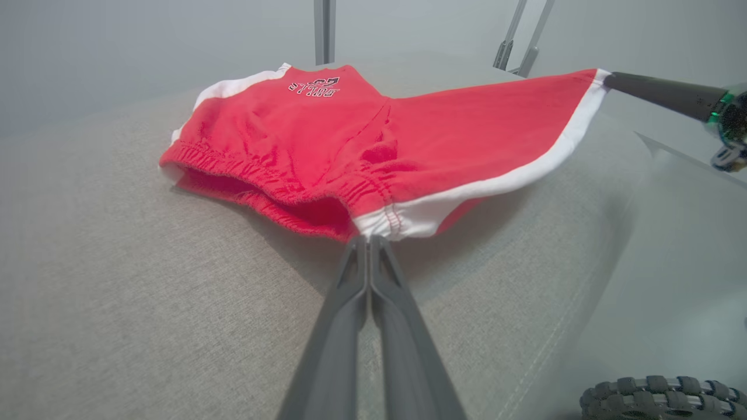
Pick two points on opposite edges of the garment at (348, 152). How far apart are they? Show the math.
Actual size ≈ 27.4 cm
Opposite edges: (166, 150), (567, 156)
Apparent size = √((567 - 166)² + (156 - 150)²) = 401 px
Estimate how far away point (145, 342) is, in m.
0.137
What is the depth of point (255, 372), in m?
0.139
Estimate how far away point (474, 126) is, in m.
0.252
